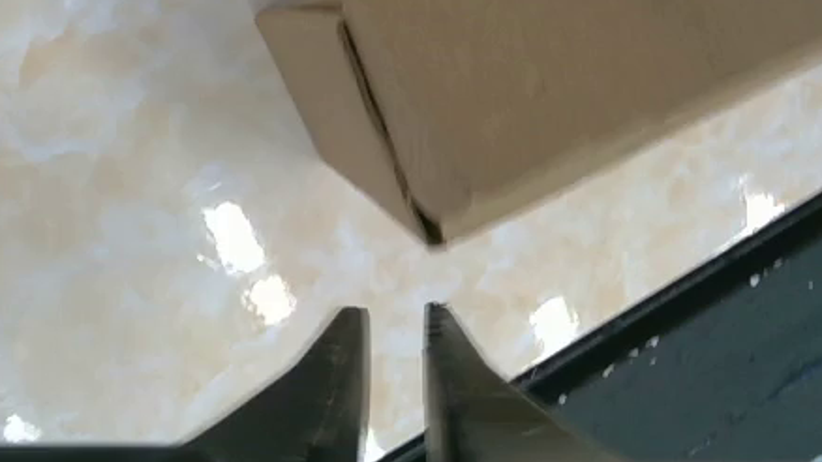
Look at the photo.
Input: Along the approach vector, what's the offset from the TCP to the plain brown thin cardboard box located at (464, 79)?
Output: It's 0.018 metres.
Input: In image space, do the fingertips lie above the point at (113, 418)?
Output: Yes.
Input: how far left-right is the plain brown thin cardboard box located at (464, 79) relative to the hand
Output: Maybe 0.012 metres to the right.
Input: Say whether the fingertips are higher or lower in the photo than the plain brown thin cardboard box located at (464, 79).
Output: In the photo, the fingertips appear lower than the plain brown thin cardboard box located at (464, 79).
